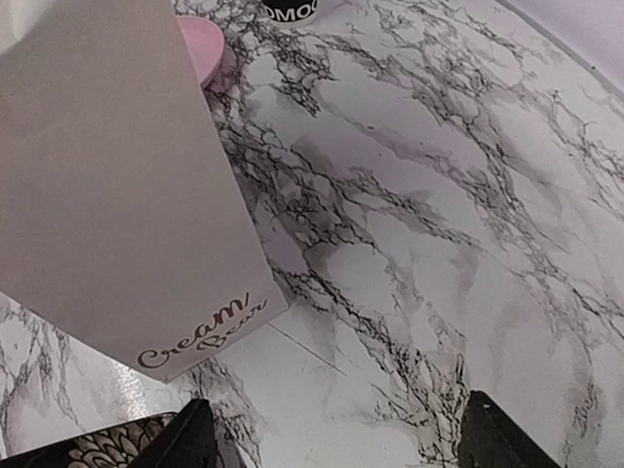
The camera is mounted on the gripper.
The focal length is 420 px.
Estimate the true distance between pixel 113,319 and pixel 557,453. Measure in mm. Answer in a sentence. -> The distance from pixel 113,319 to pixel 557,453 is 286 mm.
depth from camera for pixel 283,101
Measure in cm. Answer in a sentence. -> The distance from the camera to pixel 283,101 is 41.5 cm.
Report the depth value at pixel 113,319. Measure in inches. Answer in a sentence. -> Measured from the camera, pixel 113,319 is 7.6 in away.
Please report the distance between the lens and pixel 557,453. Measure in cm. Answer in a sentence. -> From the viewpoint of this photo, pixel 557,453 is 22.9 cm away.
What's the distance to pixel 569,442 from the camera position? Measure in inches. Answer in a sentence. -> Seen from the camera, pixel 569,442 lies at a depth of 9.1 in.
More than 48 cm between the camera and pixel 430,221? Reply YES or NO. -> NO.
